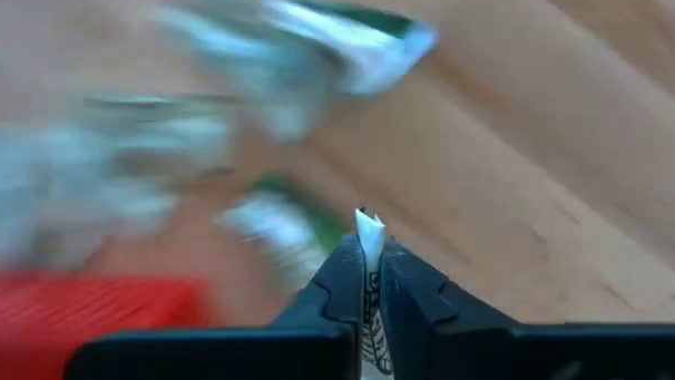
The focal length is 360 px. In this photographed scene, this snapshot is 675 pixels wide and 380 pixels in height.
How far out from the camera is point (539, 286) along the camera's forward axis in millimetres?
153

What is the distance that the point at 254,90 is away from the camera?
14.4 cm

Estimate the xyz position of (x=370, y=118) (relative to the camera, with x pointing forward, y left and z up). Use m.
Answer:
(0.142, -0.013, 0.028)

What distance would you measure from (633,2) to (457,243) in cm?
10.5

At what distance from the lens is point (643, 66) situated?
0.127 metres

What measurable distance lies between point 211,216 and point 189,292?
33 mm

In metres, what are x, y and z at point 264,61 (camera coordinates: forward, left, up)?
(0.140, 0.028, 0.050)

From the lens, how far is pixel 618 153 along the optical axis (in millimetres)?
135

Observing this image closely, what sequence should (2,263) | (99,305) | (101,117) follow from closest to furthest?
(99,305) < (101,117) < (2,263)

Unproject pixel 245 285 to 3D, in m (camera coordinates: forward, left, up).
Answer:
(0.169, 0.043, -0.045)

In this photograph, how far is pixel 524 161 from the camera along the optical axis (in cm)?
14.0

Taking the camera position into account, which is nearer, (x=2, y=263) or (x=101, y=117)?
(x=101, y=117)

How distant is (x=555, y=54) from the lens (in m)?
0.129

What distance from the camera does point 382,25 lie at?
0.131 m

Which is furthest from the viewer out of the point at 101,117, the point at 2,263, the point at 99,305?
the point at 2,263

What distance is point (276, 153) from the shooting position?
0.493 ft

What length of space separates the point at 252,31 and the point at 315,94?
33 mm

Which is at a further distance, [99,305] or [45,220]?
[45,220]

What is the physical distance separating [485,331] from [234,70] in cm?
13.2

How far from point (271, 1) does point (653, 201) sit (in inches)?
6.50

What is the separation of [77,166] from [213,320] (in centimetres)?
9.3

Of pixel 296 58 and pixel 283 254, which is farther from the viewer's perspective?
pixel 283 254

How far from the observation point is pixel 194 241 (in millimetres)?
166
